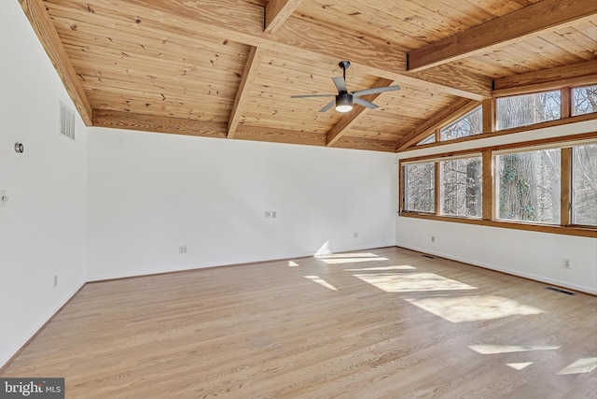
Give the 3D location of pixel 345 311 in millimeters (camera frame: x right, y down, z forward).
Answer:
(517, 1230, 3062)

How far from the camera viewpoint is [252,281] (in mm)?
4082

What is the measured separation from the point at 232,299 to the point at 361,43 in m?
3.43

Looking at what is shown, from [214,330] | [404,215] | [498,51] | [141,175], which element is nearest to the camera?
[214,330]

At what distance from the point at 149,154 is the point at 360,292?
3.75 metres

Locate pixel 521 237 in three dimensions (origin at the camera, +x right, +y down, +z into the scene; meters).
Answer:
(3.48, 0.60, 4.34)

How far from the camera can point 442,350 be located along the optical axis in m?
2.31

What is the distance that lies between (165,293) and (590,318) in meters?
4.80

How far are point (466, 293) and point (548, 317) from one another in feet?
2.64

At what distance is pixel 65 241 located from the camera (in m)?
3.21

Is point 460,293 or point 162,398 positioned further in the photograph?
point 460,293

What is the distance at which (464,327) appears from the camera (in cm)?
271

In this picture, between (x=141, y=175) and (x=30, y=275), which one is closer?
(x=30, y=275)

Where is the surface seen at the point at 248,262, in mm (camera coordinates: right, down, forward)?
(-909, 1138, 5078)

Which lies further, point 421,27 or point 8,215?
point 421,27

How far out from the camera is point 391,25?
3.06m

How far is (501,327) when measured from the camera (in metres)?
2.70

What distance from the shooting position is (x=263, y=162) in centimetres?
523

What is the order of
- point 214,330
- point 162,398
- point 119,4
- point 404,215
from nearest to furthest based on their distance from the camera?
point 162,398 < point 119,4 < point 214,330 < point 404,215

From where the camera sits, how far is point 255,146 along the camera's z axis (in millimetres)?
5148

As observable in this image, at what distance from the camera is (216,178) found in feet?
15.9

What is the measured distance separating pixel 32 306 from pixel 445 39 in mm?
4996

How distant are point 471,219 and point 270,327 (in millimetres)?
4276
